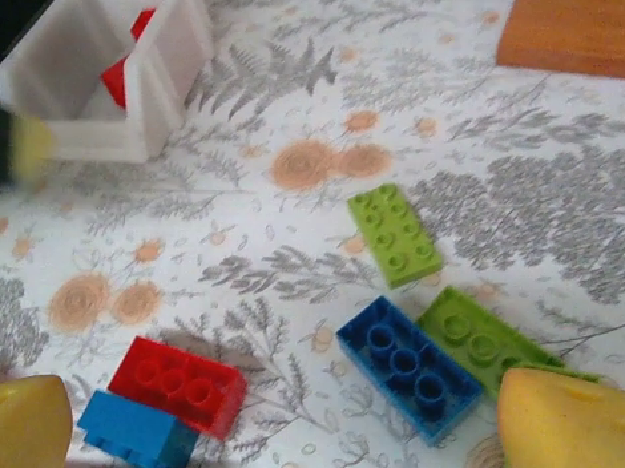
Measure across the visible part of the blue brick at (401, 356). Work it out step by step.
Real size: about 6.5 cm
Opposite edges: (361, 313), (460, 421)
Size in pixels = sqrt((460 - 361)^2 + (421 - 313)^2) = 147 px
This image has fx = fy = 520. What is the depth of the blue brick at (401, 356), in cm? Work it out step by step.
Depth = focal length * real size / size in pixels = 520 * 6.5 / 147 = 23.0 cm
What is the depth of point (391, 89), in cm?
38.9
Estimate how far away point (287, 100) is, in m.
0.409
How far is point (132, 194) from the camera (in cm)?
38.3
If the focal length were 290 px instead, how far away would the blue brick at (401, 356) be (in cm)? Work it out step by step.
Depth = focal length * real size / size in pixels = 290 * 6.5 / 147 = 12.8 cm
